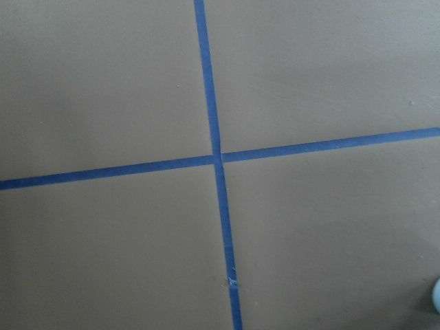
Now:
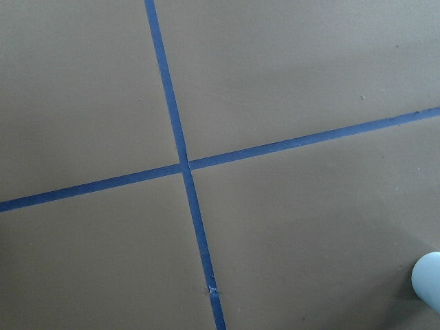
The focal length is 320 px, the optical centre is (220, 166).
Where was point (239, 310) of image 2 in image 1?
[257, 304]
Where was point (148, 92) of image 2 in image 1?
[186, 78]
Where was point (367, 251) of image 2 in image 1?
[392, 262]
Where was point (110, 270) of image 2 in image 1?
[135, 252]
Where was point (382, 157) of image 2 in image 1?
[422, 168]
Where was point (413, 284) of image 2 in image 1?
[433, 298]
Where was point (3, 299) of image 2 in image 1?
[32, 269]
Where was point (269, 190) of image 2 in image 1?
[300, 190]
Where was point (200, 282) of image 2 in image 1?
[221, 274]
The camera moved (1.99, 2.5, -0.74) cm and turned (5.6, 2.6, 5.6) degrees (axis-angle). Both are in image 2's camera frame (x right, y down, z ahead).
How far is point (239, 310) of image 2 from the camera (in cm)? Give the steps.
In image 1: (257, 304)
Lens distortion: small
Without the rotation = (257, 304) rotated by (-5.6, -2.6, -5.6) degrees = (259, 338)
Disparity in y = 338 - 310 = 28 px
Pixels from centre = 338 - 166 = 172 px
Depth = (focal length * move down - pixels from centre * move ahead) / disparity = (320 * 2.5 - 172 * (-0.74)) / 28 = (800 - (-127.28)) / 28 = 927.28 / 28 = 33.1 cm
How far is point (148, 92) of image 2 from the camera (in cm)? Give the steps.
In image 1: (186, 78)
Lens distortion: small
Without the rotation = (186, 78) rotated by (-5.6, -2.6, -5.6) degrees = (165, 115)
Disparity in y = 115 - 92 = 23 px
Pixels from centre = 115 - 166 = -51 px
Depth = (focal length * move down - pixels from centre * move ahead) / disparity = (320 * 2.5 - (-51) * (-0.74)) / 23 = (800 - 37.74) / 23 = 762.26 / 23 = 33.1 cm
